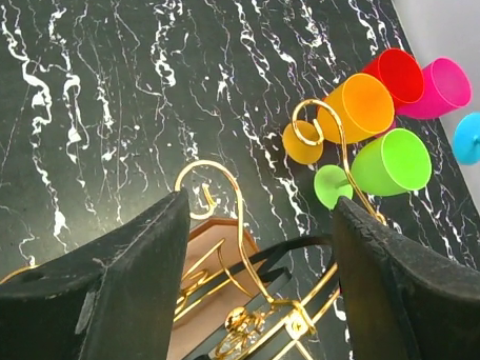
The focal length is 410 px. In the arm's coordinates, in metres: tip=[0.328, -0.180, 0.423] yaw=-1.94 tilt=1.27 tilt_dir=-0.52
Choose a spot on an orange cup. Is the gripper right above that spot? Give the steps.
Orange cup: at (361, 101)
Where the gripper would land: (108, 273)
Offset right in the picture ≈ 0.272 m
Offset up in the picture ≈ 0.224 m
Picture right, in the arm's axes = (cos(yaw), sin(yaw)) = (cos(-1.94), sin(-1.94)) = (-0.361, -0.933)
Picture up, in the arm's axes = (-sin(yaw), cos(yaw)) = (0.933, -0.361)
Move = offset right × picture right + offset up × picture up = 0.272 × (-0.361, -0.933) + 0.224 × (0.933, -0.361) = (0.111, -0.335) m
Target = tip + move = (0.328, -0.180) + (0.111, -0.335) = (0.439, -0.515) m
Length of the move = √(0.111² + (-0.335)²) = 0.353 m
Lined up (within 0.02 m)? 0.353 ≥ 0.02, so no
